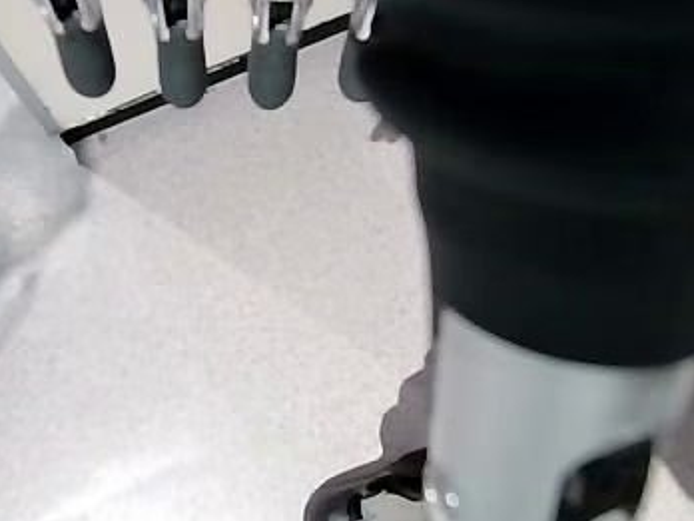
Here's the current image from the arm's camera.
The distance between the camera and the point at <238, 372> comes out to 521 millimeters.
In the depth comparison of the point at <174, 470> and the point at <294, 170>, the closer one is the point at <174, 470>.
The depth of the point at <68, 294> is 536 millimeters.
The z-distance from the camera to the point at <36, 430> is 496 millimeters.
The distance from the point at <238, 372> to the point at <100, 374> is 126 millimeters.
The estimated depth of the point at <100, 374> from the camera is 514 millimeters.
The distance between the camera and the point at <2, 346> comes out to 518 millimeters.
